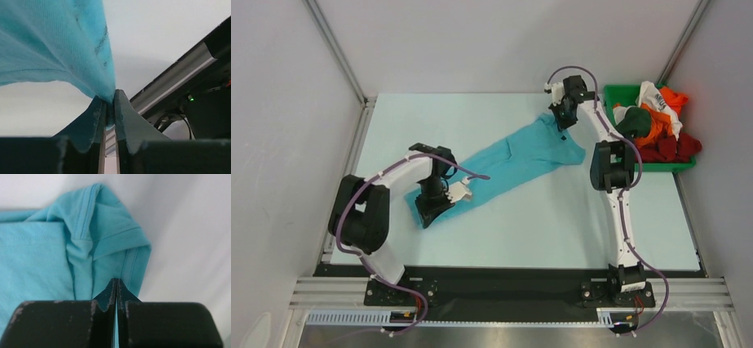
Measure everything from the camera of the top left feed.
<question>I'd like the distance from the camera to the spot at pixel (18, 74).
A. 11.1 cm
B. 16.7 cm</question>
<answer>B</answer>
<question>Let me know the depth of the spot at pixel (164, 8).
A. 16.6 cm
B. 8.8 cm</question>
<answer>A</answer>
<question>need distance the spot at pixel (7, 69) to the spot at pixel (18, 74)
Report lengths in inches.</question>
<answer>0.3 in</answer>
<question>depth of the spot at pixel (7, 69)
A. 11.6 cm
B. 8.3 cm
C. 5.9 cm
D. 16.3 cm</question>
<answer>D</answer>
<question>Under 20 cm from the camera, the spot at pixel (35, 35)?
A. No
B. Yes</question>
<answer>B</answer>
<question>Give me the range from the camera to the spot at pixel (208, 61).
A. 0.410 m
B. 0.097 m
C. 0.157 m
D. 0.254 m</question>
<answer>D</answer>
